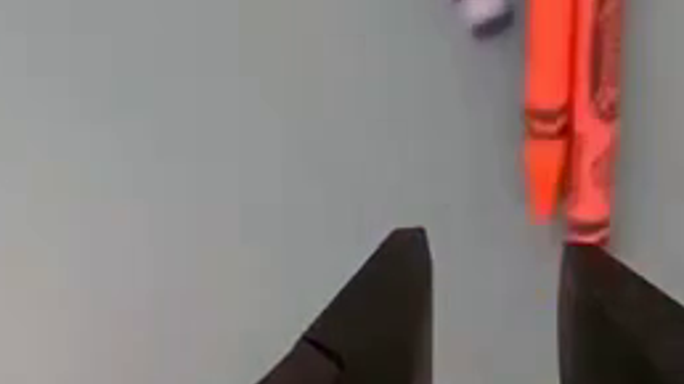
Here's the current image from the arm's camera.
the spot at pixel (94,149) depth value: 6.5 in
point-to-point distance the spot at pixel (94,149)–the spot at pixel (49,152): 0.4 in
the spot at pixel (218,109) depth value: 6.1 in
